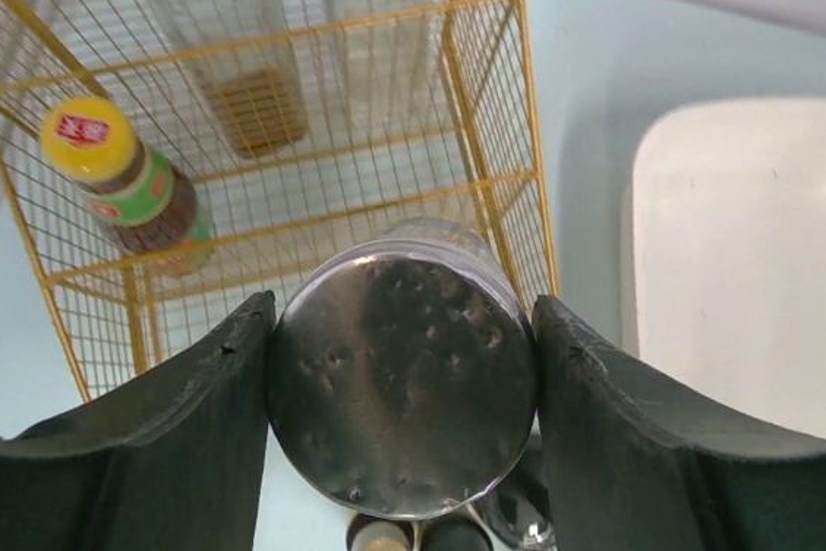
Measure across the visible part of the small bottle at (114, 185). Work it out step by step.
Actual size ≈ 3.8 cm
Edges: (89, 206), (158, 152)
Size in the image = sqrt((158 - 89)^2 + (206 - 152)^2) = 88 px
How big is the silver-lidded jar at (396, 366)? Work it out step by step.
Actual size ≈ 5.6 cm
Edges: (338, 255), (467, 501)
Size in the image = sqrt((467 - 338)^2 + (501 - 255)^2) = 278 px
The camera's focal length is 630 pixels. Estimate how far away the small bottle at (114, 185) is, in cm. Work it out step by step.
Distance = focal length * actual size / size in the image = 630 * 3.8 / 88 = 27.2 cm
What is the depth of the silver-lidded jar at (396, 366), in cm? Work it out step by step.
Distance = focal length * actual size / size in the image = 630 * 5.6 / 278 = 12.7 cm
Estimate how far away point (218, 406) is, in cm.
9.0
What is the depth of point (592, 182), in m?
0.498
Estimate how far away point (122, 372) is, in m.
0.440
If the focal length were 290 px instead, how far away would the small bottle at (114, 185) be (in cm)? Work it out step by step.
Distance = focal length * actual size / size in the image = 290 * 3.8 / 88 = 12.5 cm
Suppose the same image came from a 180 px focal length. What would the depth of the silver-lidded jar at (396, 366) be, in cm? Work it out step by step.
Distance = focal length * actual size / size in the image = 180 * 5.6 / 278 = 3.6 cm
